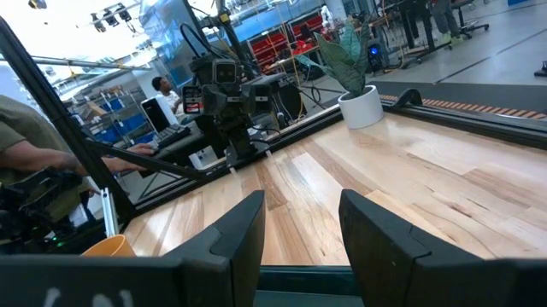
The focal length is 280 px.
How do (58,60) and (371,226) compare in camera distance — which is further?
(58,60)

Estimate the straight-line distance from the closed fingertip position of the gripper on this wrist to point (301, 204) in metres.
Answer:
0.372

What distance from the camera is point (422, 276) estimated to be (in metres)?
0.054

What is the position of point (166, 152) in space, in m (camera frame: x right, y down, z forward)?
(-0.435, -0.016, 1.096)

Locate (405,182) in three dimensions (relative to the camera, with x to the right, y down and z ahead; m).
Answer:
(0.190, 0.038, 0.412)

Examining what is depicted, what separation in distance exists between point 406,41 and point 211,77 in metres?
4.555

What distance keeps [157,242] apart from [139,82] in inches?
162.52

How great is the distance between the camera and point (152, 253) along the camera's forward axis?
20.92 inches

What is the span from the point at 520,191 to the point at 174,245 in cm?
53.1

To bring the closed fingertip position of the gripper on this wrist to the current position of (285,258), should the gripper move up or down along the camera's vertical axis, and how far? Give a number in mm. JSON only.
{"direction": "down", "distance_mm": 118}

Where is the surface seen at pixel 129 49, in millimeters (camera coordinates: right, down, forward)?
(-2111, -1528, 3967)

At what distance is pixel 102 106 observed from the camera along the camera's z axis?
3912mm

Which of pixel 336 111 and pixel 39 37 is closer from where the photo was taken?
pixel 336 111

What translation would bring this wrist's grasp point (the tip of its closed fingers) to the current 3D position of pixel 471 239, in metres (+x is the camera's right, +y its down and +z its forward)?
(0.189, 0.067, 0.175)

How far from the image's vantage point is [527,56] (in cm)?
298.9

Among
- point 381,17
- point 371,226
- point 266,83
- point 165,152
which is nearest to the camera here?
point 371,226

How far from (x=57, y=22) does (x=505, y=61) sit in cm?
546.1

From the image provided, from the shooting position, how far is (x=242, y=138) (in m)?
0.747

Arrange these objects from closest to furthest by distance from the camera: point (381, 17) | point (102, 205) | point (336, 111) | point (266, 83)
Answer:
1. point (266, 83)
2. point (102, 205)
3. point (336, 111)
4. point (381, 17)

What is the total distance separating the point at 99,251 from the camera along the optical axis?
376 millimetres

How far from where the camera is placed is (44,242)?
0.704m

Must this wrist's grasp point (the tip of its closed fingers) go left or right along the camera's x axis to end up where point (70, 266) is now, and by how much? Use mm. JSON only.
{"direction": "left", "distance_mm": 37}

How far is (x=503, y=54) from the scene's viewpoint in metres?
3.342

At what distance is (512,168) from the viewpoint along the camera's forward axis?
1.141ft

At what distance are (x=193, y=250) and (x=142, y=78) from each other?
4615 mm

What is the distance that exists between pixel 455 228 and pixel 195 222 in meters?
0.461

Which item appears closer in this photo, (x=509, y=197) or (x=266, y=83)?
(x=509, y=197)
